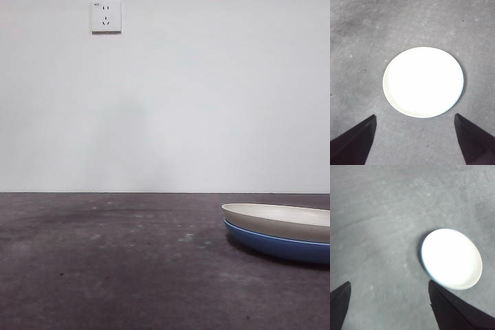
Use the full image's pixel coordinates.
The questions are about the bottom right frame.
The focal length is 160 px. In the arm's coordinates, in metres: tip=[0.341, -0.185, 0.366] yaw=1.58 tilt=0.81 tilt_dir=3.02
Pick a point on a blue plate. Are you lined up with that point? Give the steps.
Blue plate: pixel (422, 257)
Spot straight below the gripper: (374, 311)
Error right in the picture ≈ 0.144 m
Error up in the picture ≈ 0.157 m
Picture right, in the arm's axes = (cos(yaw), sin(yaw)) = (cos(1.58), sin(1.58)) = (-0.009, 1.000)
Picture up, in the arm's axes = (-sin(yaw), cos(yaw)) = (-1.000, -0.009)
Move = error right × picture right + error up × picture up = 0.144 × (-0.009, 1.000) + 0.157 × (-1.000, -0.009) = (-0.158, 0.143) m
New position = tip + move = (0.341, -0.185) + (-0.158, 0.143) = (0.183, -0.042) m
Length of the move = √((-0.158)² + 0.143²) = 0.213 m
Lined up (within 0.02 m)? 0.213 ≥ 0.02, so no
